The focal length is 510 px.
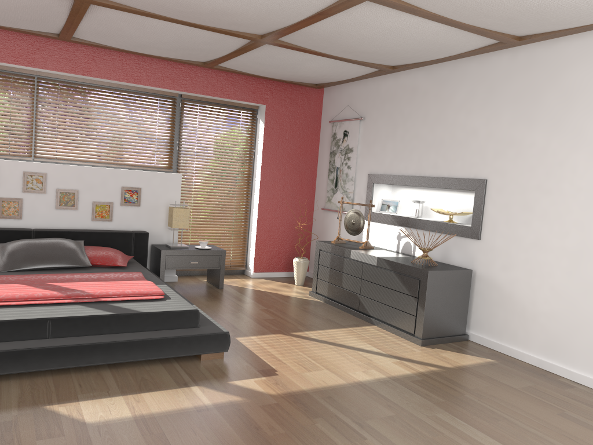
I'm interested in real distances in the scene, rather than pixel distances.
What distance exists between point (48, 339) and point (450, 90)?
381 cm

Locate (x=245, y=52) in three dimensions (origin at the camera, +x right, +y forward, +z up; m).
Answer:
(-0.47, 4.71, 1.56)

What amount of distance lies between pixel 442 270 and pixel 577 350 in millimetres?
1084

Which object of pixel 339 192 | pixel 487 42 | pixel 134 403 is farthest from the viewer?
pixel 339 192

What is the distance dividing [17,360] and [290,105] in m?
4.39

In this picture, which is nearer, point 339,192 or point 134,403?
point 134,403

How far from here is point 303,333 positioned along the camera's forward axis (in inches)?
165

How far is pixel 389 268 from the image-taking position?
14.7 ft

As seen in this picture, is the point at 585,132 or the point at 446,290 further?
the point at 446,290

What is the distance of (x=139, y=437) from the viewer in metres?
2.36

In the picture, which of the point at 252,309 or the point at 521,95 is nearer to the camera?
the point at 521,95

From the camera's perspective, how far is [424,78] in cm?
497

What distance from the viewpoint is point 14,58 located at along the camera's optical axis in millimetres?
4841

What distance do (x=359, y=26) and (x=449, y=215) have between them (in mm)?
2005

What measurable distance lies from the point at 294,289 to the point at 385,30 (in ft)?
10.2

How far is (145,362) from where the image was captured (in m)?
3.28

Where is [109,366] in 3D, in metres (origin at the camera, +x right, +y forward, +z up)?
(-1.15, 3.16, -0.89)

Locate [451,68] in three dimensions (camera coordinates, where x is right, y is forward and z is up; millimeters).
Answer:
(1412, 4665, 1397)

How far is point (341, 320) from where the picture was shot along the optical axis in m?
4.67

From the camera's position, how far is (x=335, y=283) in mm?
5200

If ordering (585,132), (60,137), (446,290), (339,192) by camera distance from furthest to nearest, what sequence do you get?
(339,192)
(60,137)
(446,290)
(585,132)

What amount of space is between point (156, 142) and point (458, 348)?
3.85 metres

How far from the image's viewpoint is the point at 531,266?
12.8ft
